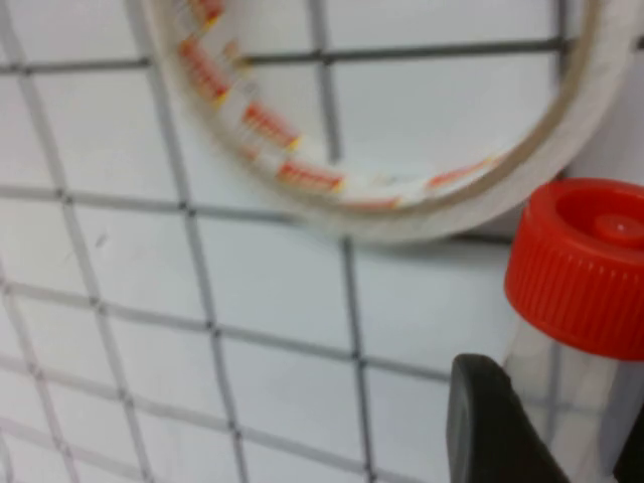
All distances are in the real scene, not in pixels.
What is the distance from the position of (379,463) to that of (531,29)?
13.0 cm

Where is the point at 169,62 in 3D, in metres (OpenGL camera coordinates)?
(-0.038, 0.045, -0.151)

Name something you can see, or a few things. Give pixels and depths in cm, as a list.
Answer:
- test tube (578, 302): 9.5 cm

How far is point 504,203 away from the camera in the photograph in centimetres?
11.5

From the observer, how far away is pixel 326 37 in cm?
13.6

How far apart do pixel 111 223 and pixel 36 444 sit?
0.16 metres

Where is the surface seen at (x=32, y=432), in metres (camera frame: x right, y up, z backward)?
(-0.141, -0.089, -0.299)

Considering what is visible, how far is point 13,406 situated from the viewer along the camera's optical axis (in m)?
0.30

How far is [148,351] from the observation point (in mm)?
223

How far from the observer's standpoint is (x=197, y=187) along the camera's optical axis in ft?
0.58

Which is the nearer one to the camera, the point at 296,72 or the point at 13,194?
the point at 296,72

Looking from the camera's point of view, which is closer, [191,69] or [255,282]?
[191,69]

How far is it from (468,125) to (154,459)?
19.5cm

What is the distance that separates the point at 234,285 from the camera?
18.6 centimetres

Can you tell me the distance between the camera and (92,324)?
233mm

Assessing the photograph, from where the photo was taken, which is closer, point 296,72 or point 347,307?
point 296,72

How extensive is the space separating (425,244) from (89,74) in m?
0.11

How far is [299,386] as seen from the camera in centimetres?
19.0
